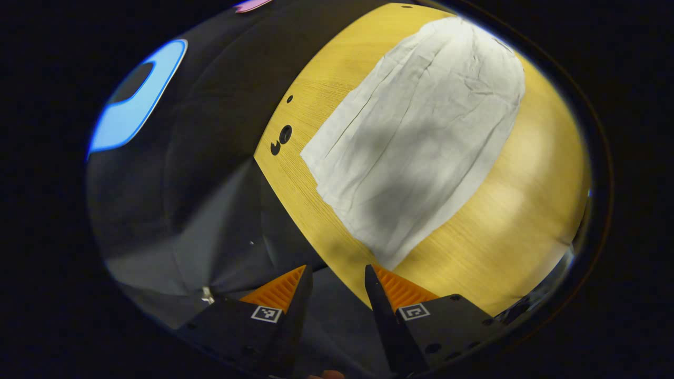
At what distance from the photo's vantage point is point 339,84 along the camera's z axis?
0.279 meters

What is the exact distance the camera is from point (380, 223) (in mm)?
217

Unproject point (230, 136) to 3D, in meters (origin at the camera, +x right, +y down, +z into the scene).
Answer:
(-0.276, -0.168, 0.351)

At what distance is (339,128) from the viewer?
0.271 m

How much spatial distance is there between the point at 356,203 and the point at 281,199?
0.646 ft

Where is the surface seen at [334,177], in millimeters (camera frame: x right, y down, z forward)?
(-3, -28, 272)

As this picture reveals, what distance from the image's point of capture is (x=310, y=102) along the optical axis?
0.329 metres

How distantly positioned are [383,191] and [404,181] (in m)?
0.032

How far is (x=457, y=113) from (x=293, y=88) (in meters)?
0.431

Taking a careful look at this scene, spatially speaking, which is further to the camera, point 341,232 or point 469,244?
point 341,232

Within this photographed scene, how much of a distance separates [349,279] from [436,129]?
28.1 cm

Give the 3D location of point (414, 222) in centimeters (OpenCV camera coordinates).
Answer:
(9.5, 4.2, 18.9)

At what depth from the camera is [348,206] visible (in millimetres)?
252

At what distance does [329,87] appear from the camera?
0.975ft

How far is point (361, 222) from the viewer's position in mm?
237

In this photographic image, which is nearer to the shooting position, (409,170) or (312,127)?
(409,170)

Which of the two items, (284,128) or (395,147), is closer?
(395,147)

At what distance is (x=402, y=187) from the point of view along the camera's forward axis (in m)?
0.200

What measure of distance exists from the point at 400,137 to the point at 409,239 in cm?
15.1

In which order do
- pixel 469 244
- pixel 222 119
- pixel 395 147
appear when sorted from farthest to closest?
1. pixel 222 119
2. pixel 395 147
3. pixel 469 244

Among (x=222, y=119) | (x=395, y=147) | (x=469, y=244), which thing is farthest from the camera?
(x=222, y=119)

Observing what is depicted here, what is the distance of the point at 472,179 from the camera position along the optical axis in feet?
0.474

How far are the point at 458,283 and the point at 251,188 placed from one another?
0.555 m
